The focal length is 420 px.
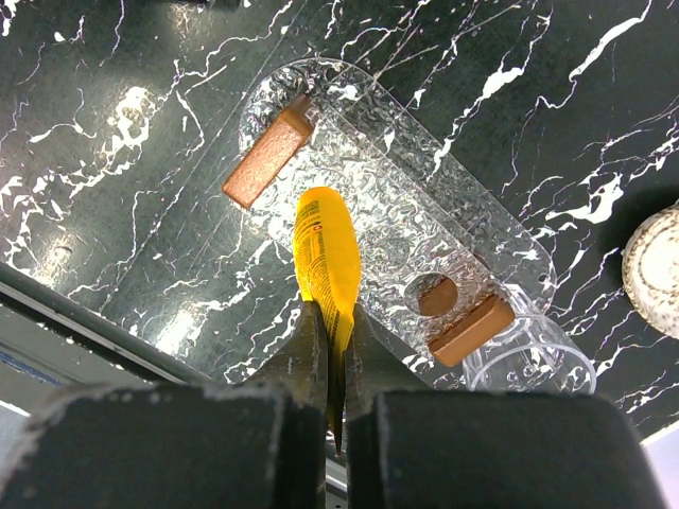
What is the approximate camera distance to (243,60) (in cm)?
27.2

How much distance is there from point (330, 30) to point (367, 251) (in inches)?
5.65

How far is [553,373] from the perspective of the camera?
0.292m

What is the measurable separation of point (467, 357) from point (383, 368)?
21.6cm

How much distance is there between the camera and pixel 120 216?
327 millimetres

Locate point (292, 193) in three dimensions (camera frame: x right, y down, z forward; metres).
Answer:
(-0.029, -0.037, 0.237)

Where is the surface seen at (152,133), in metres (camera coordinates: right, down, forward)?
(-0.137, -0.090, 0.296)

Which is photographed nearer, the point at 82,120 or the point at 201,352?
the point at 82,120

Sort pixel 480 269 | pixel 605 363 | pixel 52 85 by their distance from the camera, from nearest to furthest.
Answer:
pixel 480 269
pixel 52 85
pixel 605 363

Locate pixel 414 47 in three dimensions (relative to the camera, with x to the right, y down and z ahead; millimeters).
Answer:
(46, -137, 266)

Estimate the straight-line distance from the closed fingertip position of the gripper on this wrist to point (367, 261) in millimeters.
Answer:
114

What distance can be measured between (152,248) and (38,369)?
0.642 feet

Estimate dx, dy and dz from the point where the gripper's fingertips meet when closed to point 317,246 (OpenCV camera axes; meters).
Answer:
(-0.008, -0.024, 0.005)

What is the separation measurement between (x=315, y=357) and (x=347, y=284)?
0.045m

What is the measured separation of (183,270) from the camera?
1.146 feet

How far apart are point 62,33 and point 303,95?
16.1 centimetres

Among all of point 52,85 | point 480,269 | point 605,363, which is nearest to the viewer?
point 480,269

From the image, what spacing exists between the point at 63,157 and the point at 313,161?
20.8cm

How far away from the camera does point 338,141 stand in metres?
0.224

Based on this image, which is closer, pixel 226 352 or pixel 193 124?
pixel 193 124

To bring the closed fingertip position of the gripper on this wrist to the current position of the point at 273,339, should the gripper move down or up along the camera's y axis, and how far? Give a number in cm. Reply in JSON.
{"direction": "down", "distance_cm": 5.5}

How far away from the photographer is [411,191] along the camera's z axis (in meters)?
0.238

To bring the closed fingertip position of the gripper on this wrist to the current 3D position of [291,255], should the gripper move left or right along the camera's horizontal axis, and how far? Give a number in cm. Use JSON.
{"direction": "left", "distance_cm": 4.1}

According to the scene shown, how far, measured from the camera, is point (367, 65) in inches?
10.71

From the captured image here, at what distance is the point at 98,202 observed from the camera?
0.322 meters

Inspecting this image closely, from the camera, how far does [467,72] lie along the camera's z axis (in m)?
0.272

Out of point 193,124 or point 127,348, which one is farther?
point 127,348
